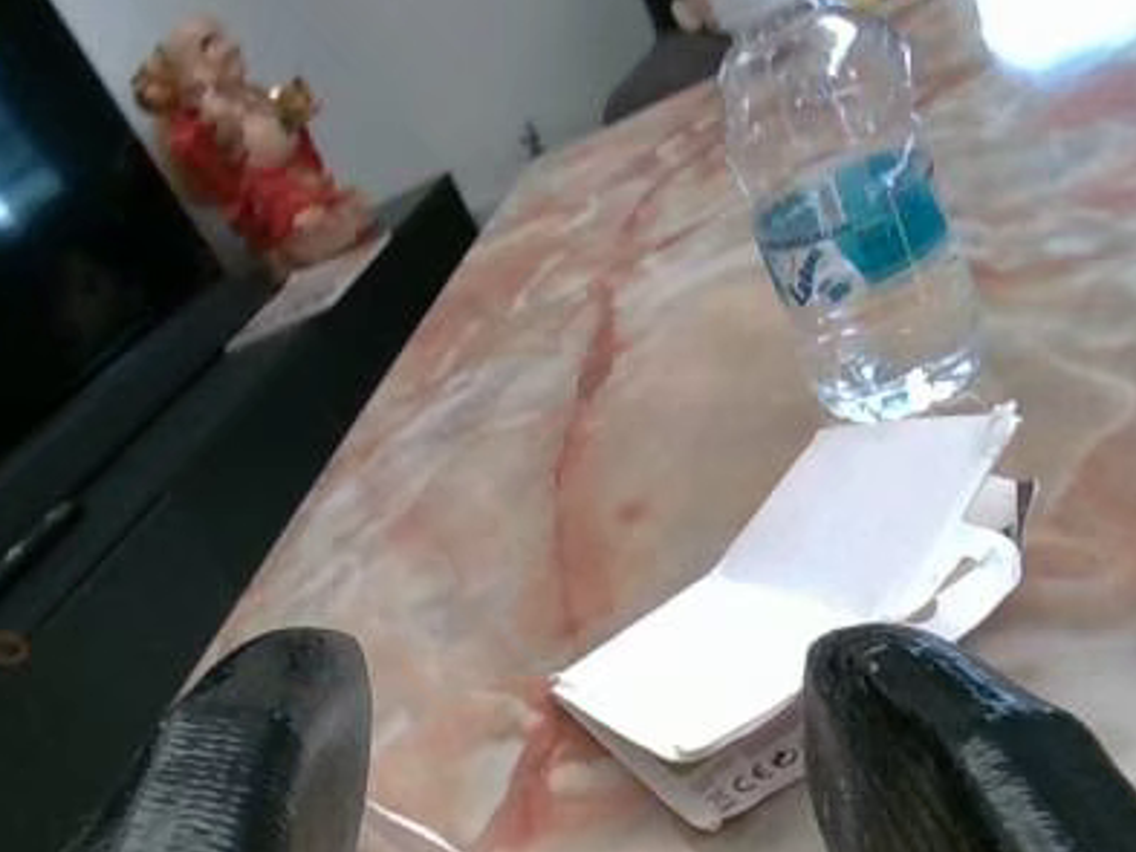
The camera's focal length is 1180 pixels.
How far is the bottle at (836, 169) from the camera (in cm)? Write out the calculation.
True size ≈ 4.8 cm
Opposite edges: (748, 194), (923, 145)
Size in pixels = √((923 - 748)² + (194 - 145)²) = 182 px
Depth = focal length × true size / size in pixels = 1180 × 4.8 / 182 = 31.1 cm
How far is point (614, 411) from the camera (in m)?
0.47
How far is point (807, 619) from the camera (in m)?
0.28
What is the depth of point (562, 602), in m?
0.37
